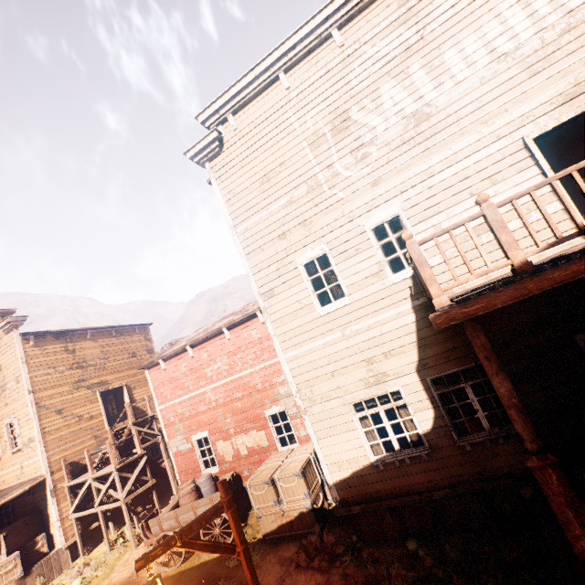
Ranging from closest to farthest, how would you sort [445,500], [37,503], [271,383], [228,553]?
[228,553] → [445,500] → [271,383] → [37,503]

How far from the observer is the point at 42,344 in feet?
52.2

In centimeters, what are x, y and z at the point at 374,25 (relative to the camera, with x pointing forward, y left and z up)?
(743, -208, 679)

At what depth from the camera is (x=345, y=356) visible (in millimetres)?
7484

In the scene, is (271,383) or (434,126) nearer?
(434,126)

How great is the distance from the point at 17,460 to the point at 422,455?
1920 cm

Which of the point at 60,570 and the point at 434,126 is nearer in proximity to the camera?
the point at 434,126

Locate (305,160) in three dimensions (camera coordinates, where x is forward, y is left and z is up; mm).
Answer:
(8070, -366, 3644)

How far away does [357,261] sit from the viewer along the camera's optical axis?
7430mm

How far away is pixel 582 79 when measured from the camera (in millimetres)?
5797

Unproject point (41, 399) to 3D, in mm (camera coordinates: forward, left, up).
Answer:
(14844, 12733, -5450)

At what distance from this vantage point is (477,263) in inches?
253

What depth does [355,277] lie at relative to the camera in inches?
294

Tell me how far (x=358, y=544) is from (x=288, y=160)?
10.1 meters

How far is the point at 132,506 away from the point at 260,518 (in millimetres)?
9204

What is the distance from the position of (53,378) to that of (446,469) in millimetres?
18661

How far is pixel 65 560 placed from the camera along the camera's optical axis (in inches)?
516

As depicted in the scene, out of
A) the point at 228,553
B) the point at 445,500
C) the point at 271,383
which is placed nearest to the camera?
the point at 228,553

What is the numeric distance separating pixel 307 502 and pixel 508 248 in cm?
867

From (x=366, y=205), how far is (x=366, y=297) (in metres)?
2.33

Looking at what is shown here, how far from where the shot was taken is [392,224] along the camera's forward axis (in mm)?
14500

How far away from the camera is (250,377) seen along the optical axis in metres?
11.9

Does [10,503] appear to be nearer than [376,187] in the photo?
No
